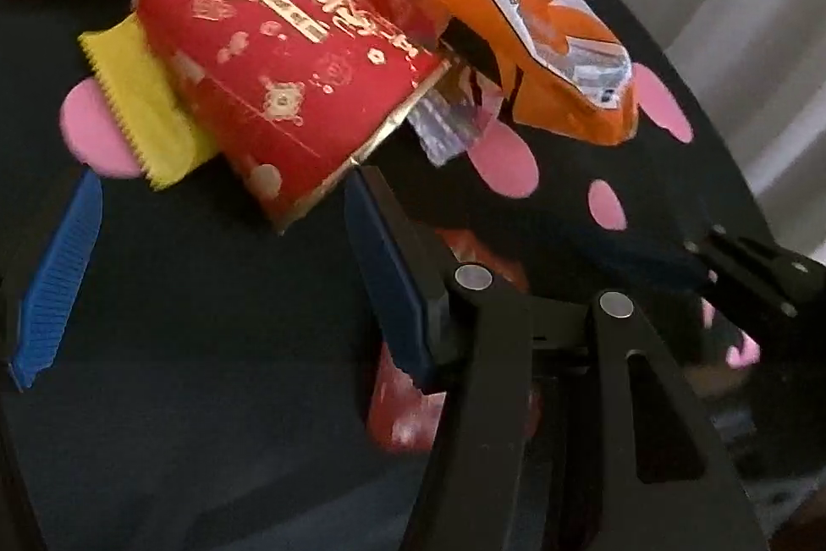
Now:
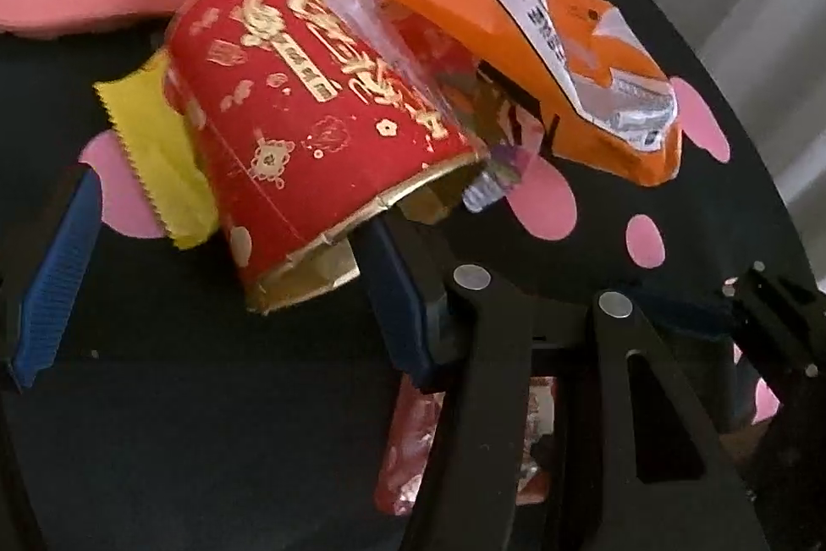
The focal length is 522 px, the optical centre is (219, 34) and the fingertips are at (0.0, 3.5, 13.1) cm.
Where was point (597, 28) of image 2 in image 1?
[553, 0]
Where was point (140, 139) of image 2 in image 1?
[121, 85]
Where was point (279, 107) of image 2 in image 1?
[279, 53]
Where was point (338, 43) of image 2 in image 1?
out of view
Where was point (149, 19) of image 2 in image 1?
out of view
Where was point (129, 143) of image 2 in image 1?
[110, 89]
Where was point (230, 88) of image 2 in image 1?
[225, 41]
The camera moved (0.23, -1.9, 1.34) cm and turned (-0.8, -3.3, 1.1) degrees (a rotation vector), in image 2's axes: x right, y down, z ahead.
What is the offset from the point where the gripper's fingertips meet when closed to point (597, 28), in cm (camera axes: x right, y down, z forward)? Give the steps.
Match in image 1: (553, 0)
Lens distortion: too large to triangulate
Depth ~ 18.4 cm
Right of the camera ~ 16.5 cm
Down from the camera ~ -0.3 cm
Offset = (right, down, depth) - fingertips = (16.5, -0.3, 18.4) - (0.0, 3.5, 13.1) = (16.5, -3.8, 5.3) cm
Between the fingers? no
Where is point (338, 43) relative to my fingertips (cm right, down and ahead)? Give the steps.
Match in image 1: out of view, so can't triangulate
Depth ~ 13.4 cm
Right of the camera = (x - centre x) * depth / focal length = (338 - 219) * 13.4 / 522 = 3.1 cm
Down from the camera = (y - centre y) * depth / focal length = (43 - 34) * 13.4 / 522 = 0.2 cm
Offset = (right, down, depth) - fingertips = (3.1, 0.2, 13.4) - (0.0, 3.5, 13.1) = (3.1, -3.3, 0.3) cm
Between the fingers? no
